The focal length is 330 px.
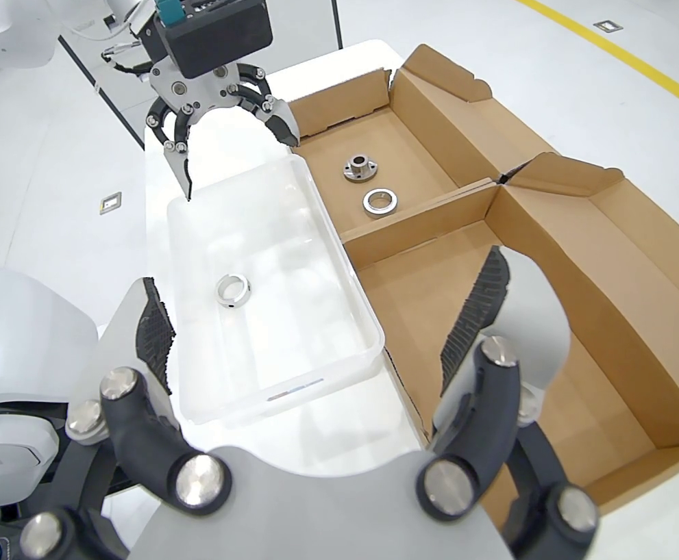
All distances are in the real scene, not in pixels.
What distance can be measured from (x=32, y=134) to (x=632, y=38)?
3885mm

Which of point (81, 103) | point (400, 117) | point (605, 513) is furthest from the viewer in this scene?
point (81, 103)

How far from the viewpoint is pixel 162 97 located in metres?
0.264

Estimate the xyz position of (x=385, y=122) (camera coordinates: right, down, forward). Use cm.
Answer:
(7.9, -29.0, 58.8)

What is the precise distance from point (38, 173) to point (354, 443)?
2.544 m

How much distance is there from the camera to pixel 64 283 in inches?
54.90

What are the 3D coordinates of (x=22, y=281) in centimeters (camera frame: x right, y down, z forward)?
(-42.7, 0.2, 41.7)

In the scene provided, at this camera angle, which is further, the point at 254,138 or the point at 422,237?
the point at 254,138

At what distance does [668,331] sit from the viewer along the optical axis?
1.041 feet

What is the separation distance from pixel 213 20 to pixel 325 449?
0.380m

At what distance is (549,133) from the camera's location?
4.672ft

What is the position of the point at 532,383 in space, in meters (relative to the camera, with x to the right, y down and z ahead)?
(0.046, 0.025, 0.080)

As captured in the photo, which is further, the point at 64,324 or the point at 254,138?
the point at 254,138

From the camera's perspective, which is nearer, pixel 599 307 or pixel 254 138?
pixel 599 307

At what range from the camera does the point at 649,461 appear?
0.281 meters

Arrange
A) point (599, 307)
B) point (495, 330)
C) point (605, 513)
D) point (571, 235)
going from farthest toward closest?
point (571, 235)
point (599, 307)
point (605, 513)
point (495, 330)

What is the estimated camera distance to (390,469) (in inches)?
2.47

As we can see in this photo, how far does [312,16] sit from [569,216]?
0.930m

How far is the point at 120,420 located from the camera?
71 millimetres

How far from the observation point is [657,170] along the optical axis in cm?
123.8

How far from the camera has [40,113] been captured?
2291mm

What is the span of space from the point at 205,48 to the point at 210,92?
0.090 m

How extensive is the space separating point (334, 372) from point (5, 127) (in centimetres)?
352.7
